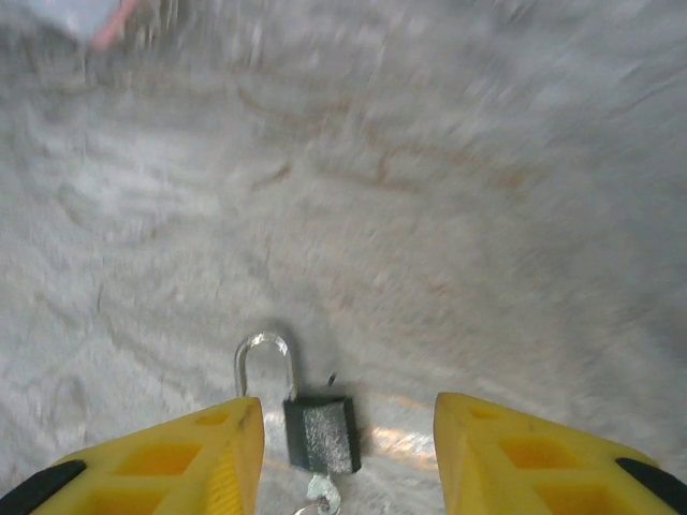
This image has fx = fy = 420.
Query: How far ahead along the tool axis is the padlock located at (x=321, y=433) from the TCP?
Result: Approx. 52 mm.
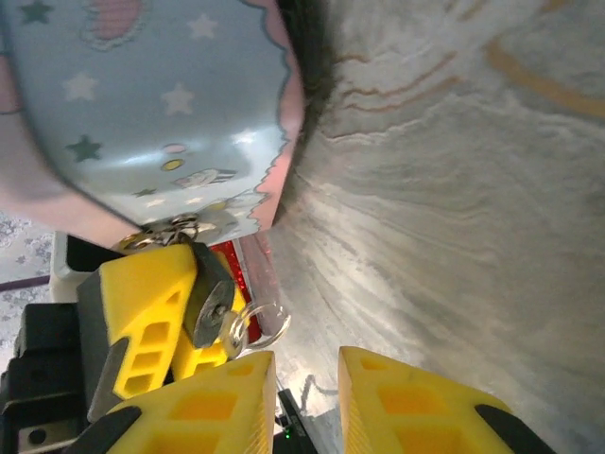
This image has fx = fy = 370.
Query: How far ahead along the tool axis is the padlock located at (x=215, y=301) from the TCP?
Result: Approx. 43 mm.
